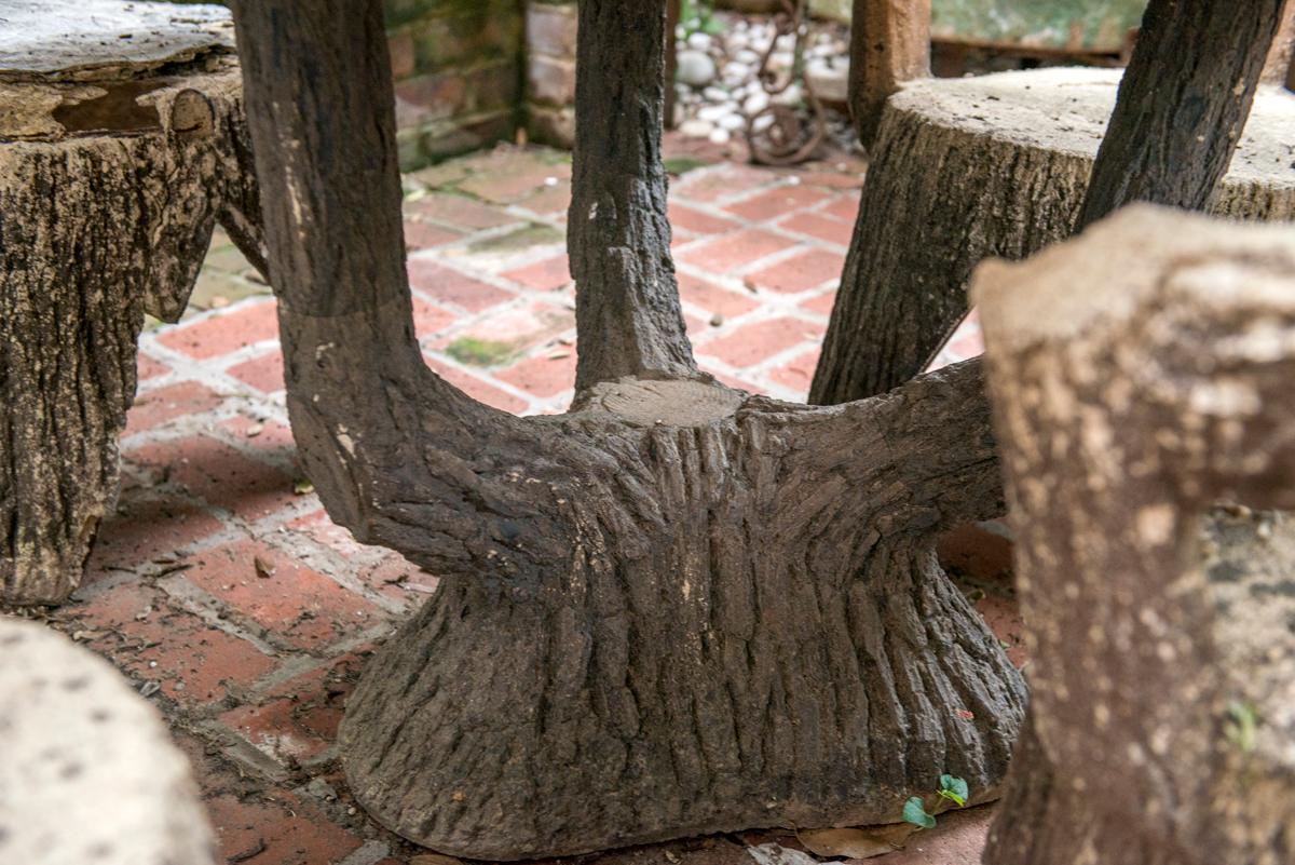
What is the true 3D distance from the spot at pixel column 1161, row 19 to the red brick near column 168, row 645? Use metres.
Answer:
0.93 m
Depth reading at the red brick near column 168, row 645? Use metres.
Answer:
1.71 m
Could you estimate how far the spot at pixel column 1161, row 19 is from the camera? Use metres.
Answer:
1.43 m
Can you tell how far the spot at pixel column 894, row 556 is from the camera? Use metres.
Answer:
1.55 m
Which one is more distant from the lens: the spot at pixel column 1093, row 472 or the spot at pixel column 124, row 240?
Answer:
the spot at pixel column 124, row 240
